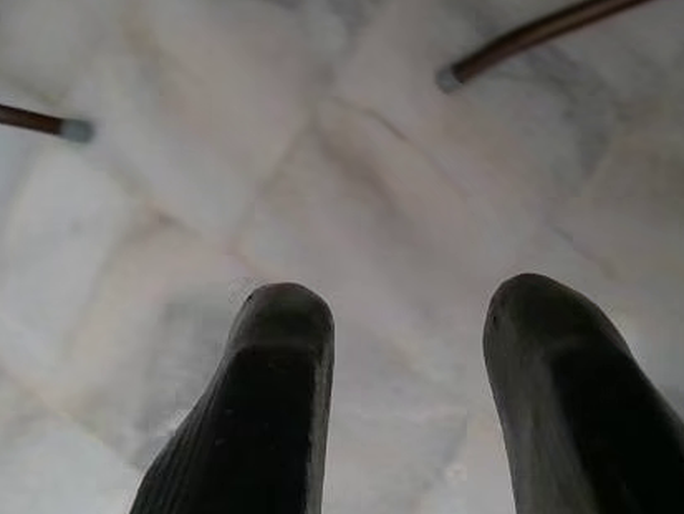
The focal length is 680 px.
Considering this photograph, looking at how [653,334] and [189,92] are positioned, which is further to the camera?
[189,92]

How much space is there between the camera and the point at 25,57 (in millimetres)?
836

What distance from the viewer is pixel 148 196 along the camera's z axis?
769mm

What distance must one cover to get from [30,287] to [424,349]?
46.2 cm

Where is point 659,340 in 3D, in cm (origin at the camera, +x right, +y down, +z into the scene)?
(29.7, 7.8, 61.6)

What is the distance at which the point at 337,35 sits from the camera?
0.744 meters

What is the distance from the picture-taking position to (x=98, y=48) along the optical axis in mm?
819

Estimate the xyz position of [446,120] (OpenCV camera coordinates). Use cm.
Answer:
(10.7, -13.9, 69.0)

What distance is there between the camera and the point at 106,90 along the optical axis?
809mm

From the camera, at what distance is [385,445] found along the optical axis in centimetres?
65.8

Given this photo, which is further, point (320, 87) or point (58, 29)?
point (58, 29)

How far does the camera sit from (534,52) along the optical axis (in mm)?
683

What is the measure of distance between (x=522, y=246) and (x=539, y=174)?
0.073 m

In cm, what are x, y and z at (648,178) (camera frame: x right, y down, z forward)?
(29.4, -7.6, 63.8)

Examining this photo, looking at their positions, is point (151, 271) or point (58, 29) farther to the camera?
point (58, 29)

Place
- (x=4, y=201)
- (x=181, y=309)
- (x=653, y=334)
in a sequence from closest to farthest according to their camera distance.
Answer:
1. (x=653, y=334)
2. (x=181, y=309)
3. (x=4, y=201)

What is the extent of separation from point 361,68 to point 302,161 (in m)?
0.118

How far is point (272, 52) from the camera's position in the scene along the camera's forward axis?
76.3 cm

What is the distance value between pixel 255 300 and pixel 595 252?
57.7cm

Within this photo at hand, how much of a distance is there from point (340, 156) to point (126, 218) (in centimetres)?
25.5

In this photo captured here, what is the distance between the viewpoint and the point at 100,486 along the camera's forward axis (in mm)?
730

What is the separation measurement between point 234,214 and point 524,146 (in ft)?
1.019

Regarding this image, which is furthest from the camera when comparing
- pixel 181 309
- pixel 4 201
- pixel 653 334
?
pixel 4 201
